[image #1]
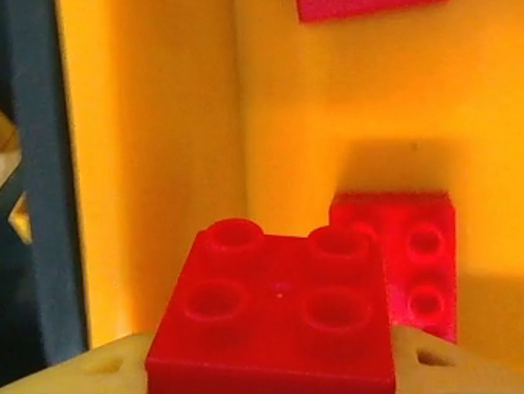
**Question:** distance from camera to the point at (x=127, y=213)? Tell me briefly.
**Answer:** Around 11.1 centimeters.

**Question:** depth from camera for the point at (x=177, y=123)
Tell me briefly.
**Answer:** About 13.2 centimeters.

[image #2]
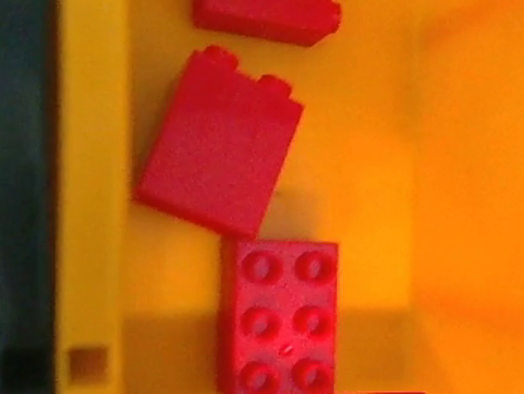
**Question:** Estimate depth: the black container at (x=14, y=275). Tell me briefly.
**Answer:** About 9.6 centimeters from the camera.

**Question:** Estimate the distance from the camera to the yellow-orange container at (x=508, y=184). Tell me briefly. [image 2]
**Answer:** Depth: 15.2 centimeters.

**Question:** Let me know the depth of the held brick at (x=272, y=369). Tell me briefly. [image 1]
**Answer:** Close to 7.2 centimeters.

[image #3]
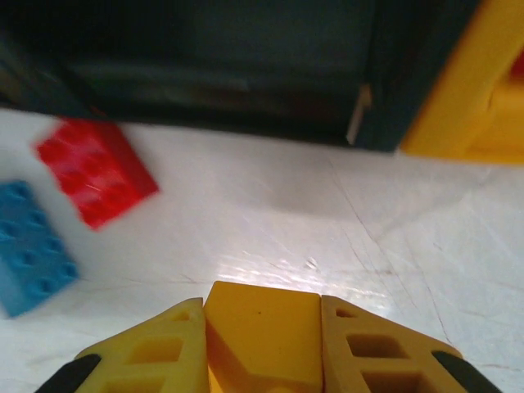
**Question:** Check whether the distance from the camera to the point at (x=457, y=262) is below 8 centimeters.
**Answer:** No.

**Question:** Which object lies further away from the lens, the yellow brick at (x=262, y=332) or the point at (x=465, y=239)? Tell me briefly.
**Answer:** The point at (x=465, y=239) is the farther one.

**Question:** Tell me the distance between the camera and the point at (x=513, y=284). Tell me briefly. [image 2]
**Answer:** 14.8 centimeters or so.

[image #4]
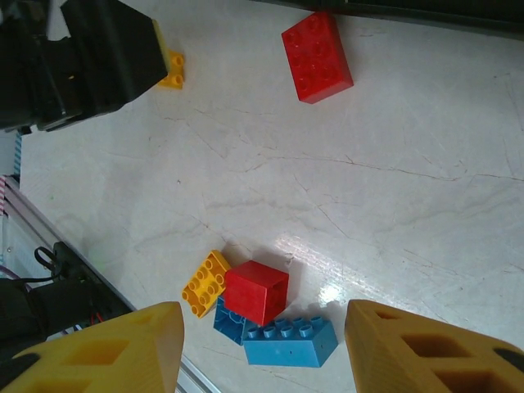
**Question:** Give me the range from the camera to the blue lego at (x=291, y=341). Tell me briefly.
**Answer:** 22.2 centimeters or so.

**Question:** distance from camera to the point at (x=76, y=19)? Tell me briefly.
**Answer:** 18.0 centimeters.

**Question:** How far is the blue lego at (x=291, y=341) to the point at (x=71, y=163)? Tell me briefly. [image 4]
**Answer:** It's about 38.4 centimeters.

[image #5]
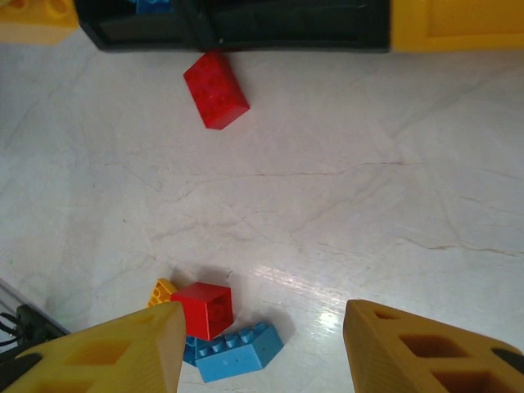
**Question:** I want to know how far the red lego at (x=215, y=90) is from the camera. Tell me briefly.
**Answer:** Roughly 23.2 centimeters.

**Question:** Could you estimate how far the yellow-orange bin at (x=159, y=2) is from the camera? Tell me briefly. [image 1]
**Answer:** Estimated at 12.2 centimeters.

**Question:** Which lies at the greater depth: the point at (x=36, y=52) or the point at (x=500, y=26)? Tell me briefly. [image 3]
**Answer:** The point at (x=36, y=52) is the more distant one.

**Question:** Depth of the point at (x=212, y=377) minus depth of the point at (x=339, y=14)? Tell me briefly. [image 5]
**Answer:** 8.8 centimeters farther.

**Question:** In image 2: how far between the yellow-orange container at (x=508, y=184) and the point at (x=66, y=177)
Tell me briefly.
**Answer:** Somewhere around 11.1 centimeters.

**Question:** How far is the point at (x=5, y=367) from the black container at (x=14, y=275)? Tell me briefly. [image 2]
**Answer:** Close to 1.5 centimeters.

